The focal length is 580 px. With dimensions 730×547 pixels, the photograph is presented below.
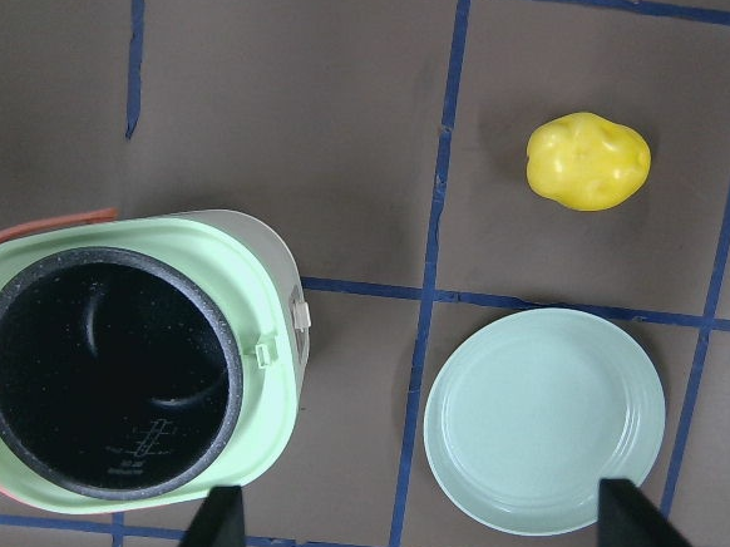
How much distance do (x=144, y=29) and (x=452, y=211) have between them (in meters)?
0.28

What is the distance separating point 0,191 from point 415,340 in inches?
14.00

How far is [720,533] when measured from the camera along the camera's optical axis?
1.696 ft

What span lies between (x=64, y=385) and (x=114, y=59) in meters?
0.25

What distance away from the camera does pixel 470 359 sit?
47.8cm

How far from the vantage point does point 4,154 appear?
1.521 feet

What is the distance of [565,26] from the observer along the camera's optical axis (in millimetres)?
446

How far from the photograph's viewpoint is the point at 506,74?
17.79 inches

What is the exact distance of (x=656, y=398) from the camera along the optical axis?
1.580 feet

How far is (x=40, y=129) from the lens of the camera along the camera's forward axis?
1.510 ft

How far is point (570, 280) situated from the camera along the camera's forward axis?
479 millimetres

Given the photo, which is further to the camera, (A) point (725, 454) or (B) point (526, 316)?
(A) point (725, 454)

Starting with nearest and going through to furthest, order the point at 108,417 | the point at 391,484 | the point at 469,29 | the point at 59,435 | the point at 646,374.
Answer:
the point at 59,435, the point at 108,417, the point at 469,29, the point at 646,374, the point at 391,484

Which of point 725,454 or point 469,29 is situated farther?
point 725,454

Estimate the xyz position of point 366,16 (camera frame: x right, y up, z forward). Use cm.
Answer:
(0.2, 19.6, 44.6)

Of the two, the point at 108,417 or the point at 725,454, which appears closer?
the point at 108,417

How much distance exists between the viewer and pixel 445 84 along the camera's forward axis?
0.45 metres

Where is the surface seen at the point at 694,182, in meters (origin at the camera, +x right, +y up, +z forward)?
(0.267, 0.074, 0.464)

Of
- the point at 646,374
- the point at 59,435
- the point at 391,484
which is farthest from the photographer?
the point at 391,484

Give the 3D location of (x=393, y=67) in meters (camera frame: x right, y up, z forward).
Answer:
(0.022, 0.160, 0.452)

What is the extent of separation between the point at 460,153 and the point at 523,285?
0.396 feet

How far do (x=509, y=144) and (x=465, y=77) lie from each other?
0.207ft

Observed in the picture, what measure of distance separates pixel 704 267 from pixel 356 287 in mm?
290
